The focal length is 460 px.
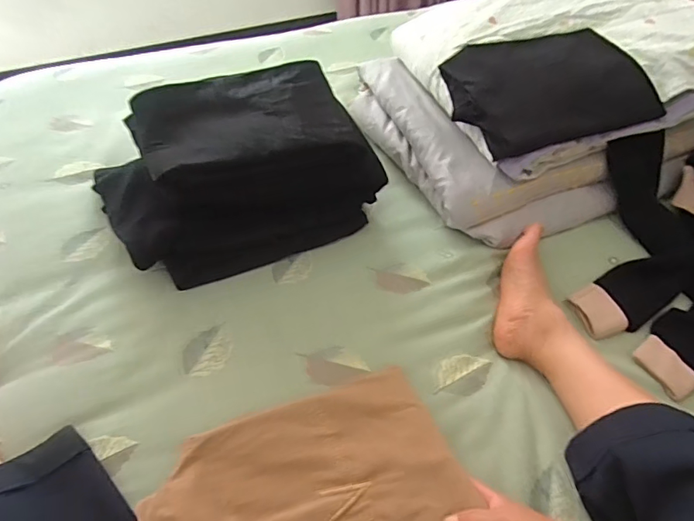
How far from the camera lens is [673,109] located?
0.773 meters

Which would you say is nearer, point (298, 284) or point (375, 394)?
point (375, 394)

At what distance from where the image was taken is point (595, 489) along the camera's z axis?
52.4cm

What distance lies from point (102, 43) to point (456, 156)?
2.195 metres

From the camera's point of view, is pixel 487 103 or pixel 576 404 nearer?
pixel 576 404

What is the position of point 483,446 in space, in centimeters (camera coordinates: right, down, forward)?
(17.2, 23.4, 58.4)

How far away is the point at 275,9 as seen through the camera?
220.2 cm

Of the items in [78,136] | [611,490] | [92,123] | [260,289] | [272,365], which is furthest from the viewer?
[92,123]

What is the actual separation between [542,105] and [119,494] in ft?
2.695

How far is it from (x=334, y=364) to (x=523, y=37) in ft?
2.299

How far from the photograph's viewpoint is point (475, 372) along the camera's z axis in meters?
0.651

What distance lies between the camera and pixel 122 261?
0.743 metres

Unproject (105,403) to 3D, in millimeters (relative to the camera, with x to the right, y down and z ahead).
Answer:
(-308, 182, 593)

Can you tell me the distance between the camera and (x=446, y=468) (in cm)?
52.8

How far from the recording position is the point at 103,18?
87.18 inches

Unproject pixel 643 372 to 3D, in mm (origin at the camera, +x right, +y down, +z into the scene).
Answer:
(417, 156, 652)

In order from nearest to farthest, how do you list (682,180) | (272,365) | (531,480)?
1. (531,480)
2. (272,365)
3. (682,180)

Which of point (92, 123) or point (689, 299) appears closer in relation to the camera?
point (689, 299)

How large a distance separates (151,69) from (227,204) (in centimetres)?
59.6

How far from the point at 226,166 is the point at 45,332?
347 millimetres

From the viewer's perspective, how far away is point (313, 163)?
791 mm

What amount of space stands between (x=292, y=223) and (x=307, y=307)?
0.581ft

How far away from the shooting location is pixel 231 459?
0.535 meters
